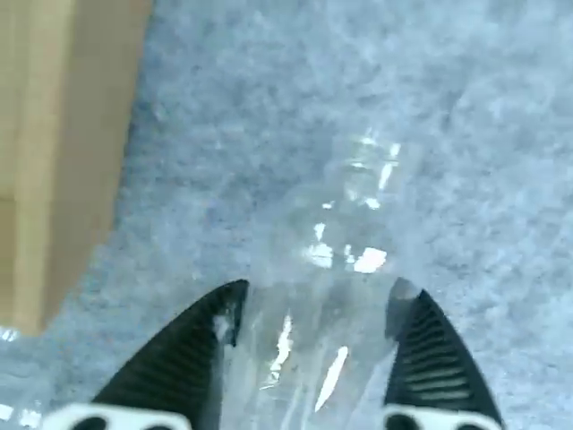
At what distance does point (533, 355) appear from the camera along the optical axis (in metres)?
0.141

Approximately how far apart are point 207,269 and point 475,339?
0.094 metres

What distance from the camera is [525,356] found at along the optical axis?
0.142 meters

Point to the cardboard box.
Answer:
(63, 133)

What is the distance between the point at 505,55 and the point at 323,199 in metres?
0.056

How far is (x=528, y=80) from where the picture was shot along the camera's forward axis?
0.097 metres

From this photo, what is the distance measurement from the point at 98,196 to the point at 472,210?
99mm

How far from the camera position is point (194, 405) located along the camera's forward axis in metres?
0.081

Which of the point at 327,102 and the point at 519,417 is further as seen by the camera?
the point at 519,417

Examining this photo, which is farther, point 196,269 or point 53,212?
point 196,269

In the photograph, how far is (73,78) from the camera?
6.4cm

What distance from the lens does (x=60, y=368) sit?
0.158 meters

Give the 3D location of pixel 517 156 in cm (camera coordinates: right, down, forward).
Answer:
(5.8, -1.6, 10.6)

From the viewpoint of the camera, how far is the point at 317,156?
0.357 ft

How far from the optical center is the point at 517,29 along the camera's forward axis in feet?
0.299

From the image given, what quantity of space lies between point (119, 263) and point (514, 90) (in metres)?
0.123

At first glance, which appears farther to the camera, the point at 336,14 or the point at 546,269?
the point at 546,269

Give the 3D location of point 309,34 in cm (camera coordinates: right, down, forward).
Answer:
(0.3, -4.2, 9.4)

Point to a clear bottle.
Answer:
(350, 243)
